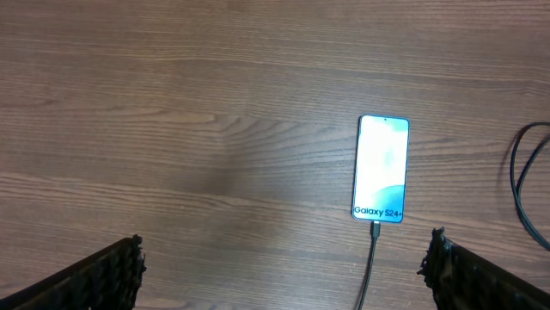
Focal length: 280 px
(1) How wide does the hand have to open to take the phone in centimeters? Just the number.
Solution: 7.5
(2) The phone — real length in centimeters? Just the number.
Solution: 15.6
